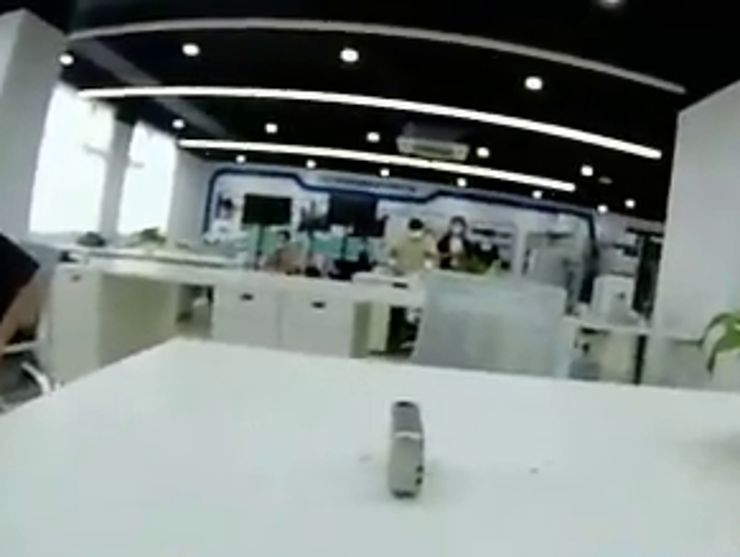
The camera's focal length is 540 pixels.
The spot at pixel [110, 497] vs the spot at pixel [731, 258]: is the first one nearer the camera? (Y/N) Y
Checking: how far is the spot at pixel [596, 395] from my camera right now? 1.02 metres
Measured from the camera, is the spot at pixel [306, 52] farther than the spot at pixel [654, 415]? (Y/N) Y
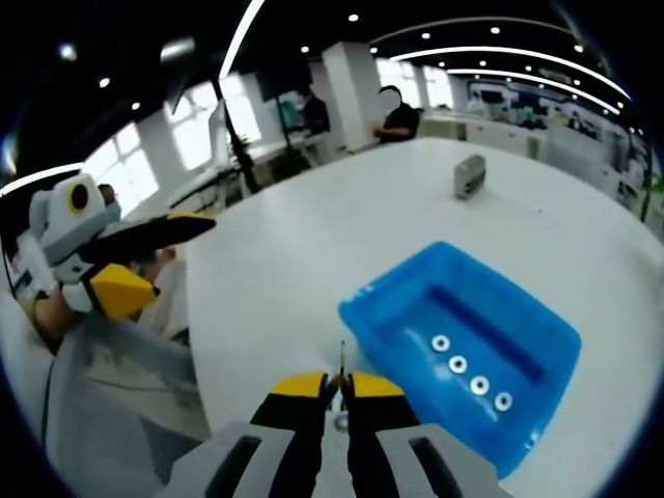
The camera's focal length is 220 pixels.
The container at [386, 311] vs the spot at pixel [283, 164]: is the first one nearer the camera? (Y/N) Y
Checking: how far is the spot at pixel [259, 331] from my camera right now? 0.23 metres
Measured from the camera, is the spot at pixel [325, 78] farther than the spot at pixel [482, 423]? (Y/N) Y
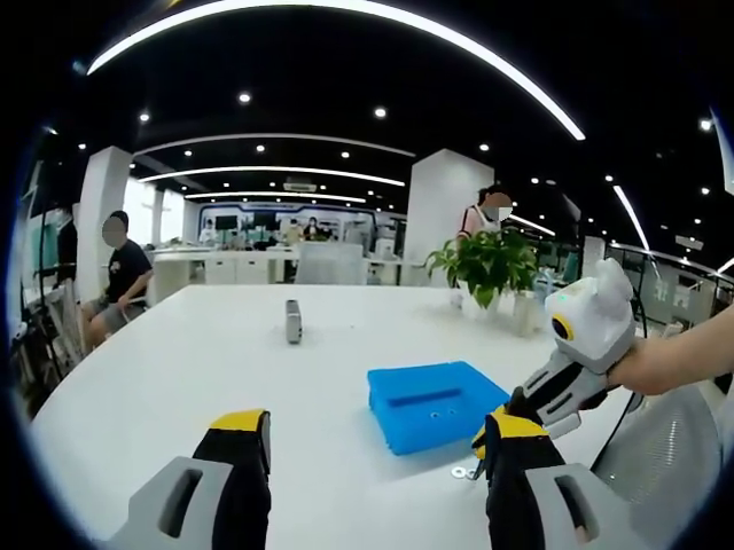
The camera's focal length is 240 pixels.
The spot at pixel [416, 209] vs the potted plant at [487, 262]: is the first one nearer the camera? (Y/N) N
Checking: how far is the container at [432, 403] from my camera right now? 0.34 metres
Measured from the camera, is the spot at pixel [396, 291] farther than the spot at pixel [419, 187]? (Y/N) N
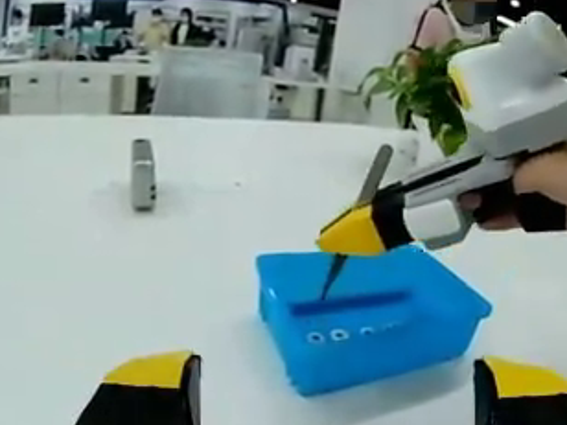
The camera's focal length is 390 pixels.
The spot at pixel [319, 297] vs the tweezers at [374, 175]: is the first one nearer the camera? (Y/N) N
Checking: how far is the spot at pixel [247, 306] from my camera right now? 0.35 metres
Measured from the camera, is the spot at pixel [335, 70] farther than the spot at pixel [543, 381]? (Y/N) Y
